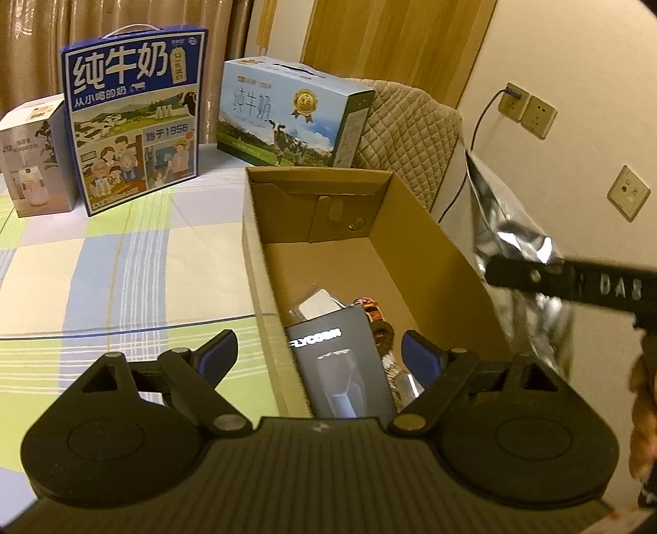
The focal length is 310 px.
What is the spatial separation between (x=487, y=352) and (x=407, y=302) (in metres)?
0.155

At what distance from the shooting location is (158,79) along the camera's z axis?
13.52 inches

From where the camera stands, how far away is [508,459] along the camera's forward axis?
42 millimetres

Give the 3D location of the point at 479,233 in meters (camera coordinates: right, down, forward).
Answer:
(0.099, -0.017, 0.173)

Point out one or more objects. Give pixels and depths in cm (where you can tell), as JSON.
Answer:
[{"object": "white appliance box", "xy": [34, 156]}, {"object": "pouch", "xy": [506, 231], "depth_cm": 16.3}, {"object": "open brown cardboard box", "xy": [444, 246], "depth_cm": 33.5}, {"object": "dark FLYCO shaver box", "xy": [341, 370], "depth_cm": 22.9}, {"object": "quilted chair", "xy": [414, 135], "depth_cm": 73.3}]

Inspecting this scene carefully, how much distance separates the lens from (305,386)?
0.225 meters

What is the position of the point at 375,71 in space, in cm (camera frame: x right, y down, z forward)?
(13.0, -45.0, 62.0)

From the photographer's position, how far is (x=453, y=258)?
32.3 cm

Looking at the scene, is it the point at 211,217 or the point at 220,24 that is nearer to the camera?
the point at 211,217

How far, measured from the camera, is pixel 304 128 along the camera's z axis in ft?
1.597

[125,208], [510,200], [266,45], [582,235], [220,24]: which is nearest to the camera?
[510,200]

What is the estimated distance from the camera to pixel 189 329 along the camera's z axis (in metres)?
0.324

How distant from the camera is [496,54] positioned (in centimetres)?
59.1

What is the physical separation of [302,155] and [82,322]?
436 millimetres

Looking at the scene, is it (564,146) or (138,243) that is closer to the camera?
(138,243)

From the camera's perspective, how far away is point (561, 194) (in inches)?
20.99

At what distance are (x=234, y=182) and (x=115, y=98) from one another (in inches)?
10.63

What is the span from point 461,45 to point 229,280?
0.820 metres
